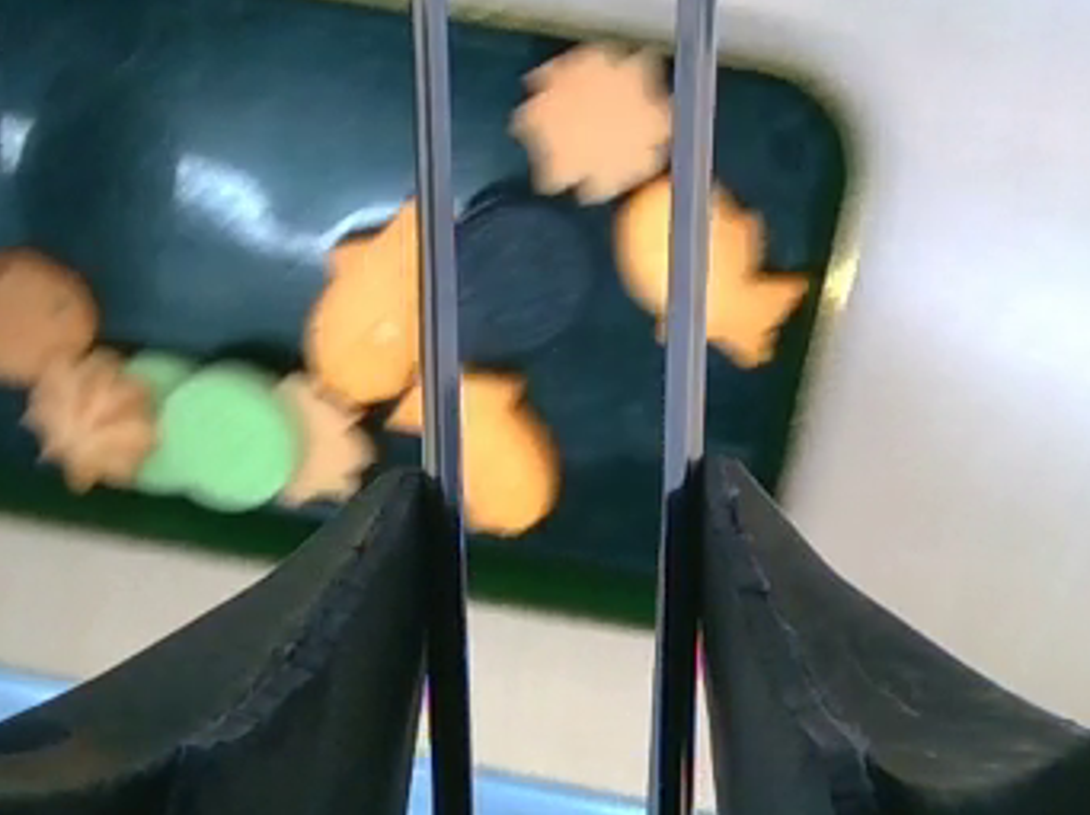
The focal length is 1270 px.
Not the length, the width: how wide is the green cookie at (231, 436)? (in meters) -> 0.043 meters
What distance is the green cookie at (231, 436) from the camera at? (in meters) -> 0.377 meters
